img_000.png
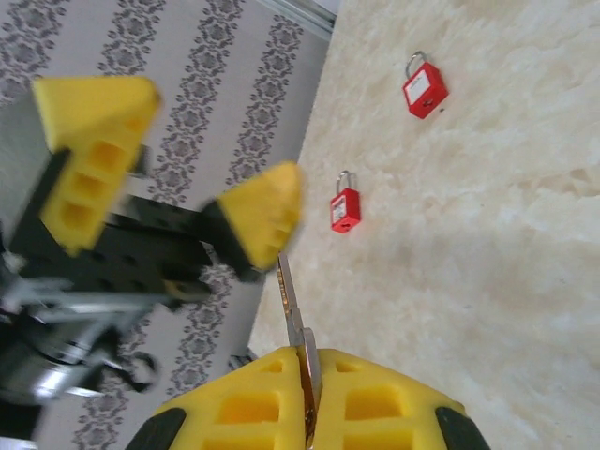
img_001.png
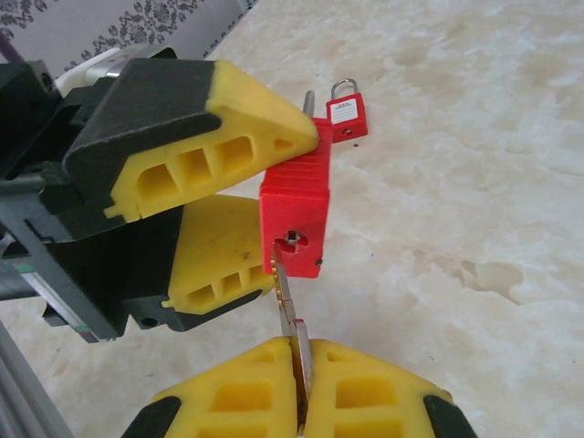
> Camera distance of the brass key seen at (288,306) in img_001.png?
Around 9.4 cm.
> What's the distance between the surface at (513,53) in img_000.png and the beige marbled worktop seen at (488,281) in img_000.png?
Around 19.9 cm.
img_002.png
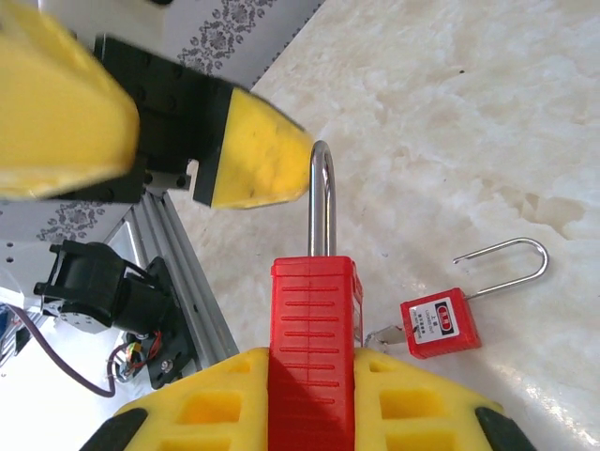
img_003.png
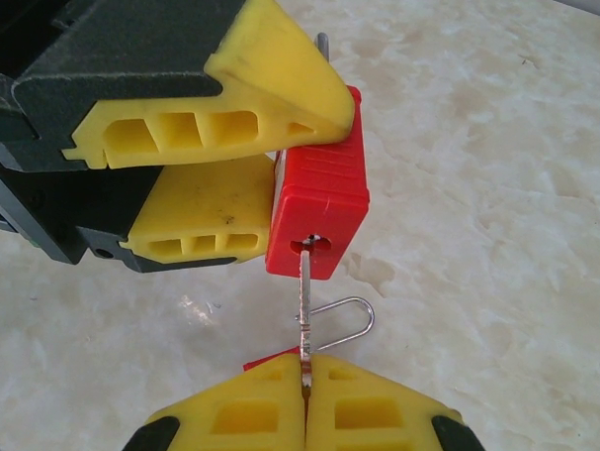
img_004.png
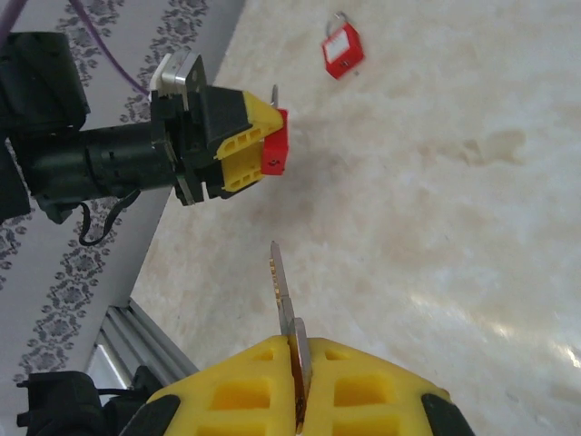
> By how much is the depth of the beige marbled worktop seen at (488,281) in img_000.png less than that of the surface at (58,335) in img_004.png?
34.2 cm.
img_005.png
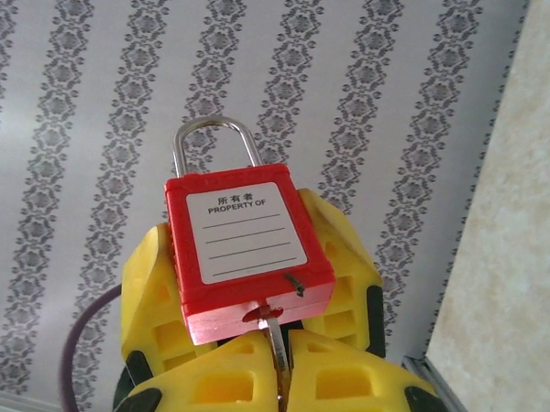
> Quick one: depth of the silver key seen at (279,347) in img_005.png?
Around 7.9 cm.
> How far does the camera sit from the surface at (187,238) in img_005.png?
Around 9.4 cm.
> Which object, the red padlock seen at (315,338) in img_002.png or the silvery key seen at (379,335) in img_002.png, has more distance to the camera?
The silvery key.
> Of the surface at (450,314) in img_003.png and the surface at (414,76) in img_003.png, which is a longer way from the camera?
The surface at (414,76) in img_003.png.
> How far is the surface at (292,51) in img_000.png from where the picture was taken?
Around 78.3 cm.
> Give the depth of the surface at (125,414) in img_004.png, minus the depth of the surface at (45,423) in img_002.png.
-18.3 cm.
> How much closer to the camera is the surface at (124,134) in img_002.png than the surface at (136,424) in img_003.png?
19.3 cm.
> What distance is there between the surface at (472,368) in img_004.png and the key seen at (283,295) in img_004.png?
Around 17.7 cm.
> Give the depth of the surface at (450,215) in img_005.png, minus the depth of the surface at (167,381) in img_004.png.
20.1 cm.
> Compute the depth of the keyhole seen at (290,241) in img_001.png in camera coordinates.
Around 11.4 cm.
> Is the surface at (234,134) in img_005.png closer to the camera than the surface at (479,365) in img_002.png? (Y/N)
N.
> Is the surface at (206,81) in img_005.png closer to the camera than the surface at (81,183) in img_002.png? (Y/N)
N.
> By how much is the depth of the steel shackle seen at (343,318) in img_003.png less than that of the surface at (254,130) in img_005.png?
35.8 cm.
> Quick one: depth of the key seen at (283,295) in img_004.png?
Around 9.8 cm.
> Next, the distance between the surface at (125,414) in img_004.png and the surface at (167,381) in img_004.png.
Around 7.6 cm.
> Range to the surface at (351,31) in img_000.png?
Around 64.3 cm.
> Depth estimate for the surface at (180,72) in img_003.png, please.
Around 7.5 cm.
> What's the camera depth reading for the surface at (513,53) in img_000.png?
Around 31.6 cm.
